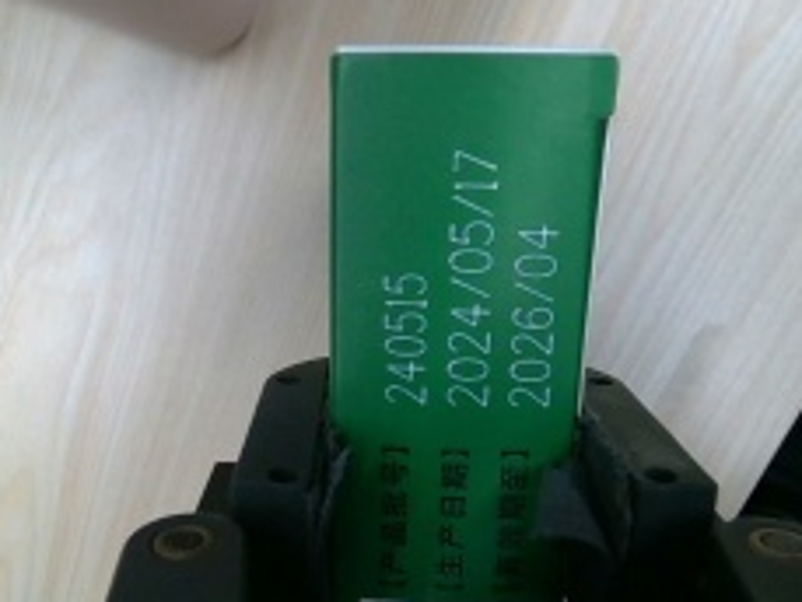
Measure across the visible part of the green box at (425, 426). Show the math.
Physical size ≈ 2.8 cm
Opposite edges: (333, 425), (571, 428)
Apparent size = sqrt((571 - 333)^2 + (428 - 425)^2) = 238 px
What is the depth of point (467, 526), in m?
0.091
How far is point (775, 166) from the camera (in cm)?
22.3
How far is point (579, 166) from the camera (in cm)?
8.1
